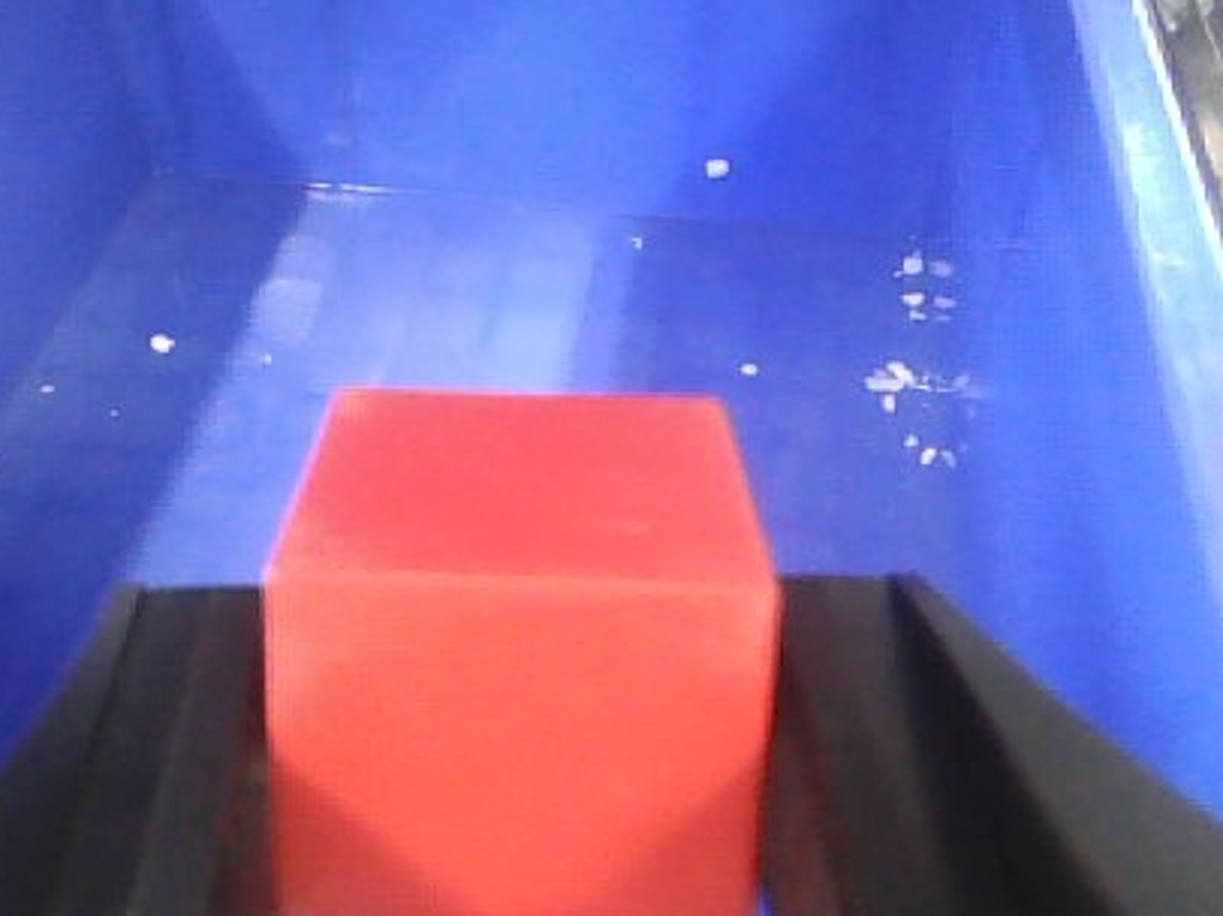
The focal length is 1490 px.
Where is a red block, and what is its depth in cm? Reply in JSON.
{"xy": [522, 601], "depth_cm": 10.0}
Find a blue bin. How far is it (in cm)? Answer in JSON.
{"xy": [194, 100], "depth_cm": 57.2}
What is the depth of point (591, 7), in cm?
51.8
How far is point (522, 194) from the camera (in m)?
0.569
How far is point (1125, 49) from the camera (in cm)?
34.6
